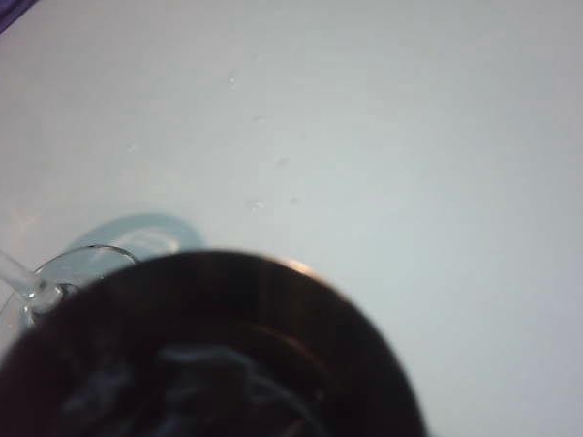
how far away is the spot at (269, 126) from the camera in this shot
0.253 m

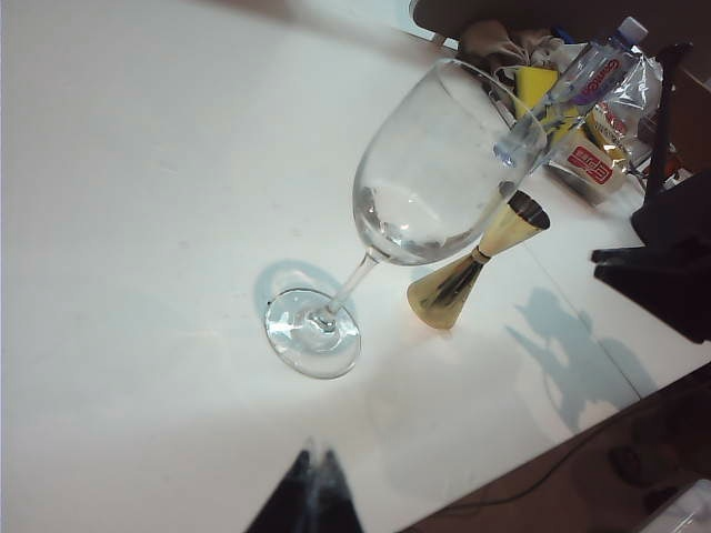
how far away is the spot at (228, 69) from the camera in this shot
0.530 m

